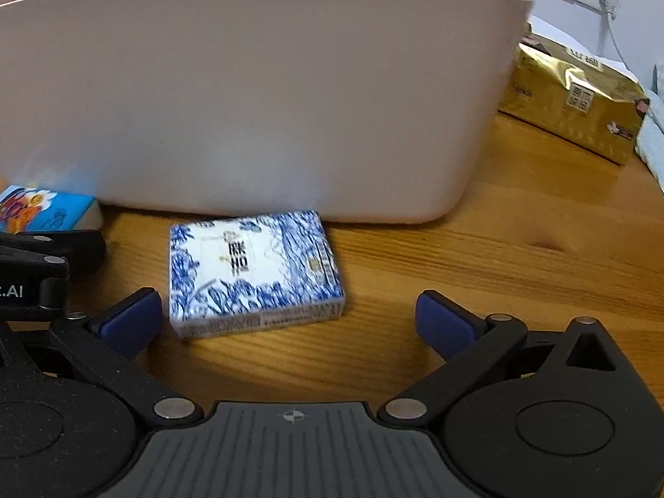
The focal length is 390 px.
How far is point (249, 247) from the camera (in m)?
0.150
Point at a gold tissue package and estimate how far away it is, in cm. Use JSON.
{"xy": [563, 90], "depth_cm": 24.1}
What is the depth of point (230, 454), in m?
0.047
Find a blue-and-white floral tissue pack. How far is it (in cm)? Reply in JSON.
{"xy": [262, 271], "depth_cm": 14.2}
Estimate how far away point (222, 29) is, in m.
0.112
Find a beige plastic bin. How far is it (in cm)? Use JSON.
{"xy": [250, 74], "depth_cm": 12.4}
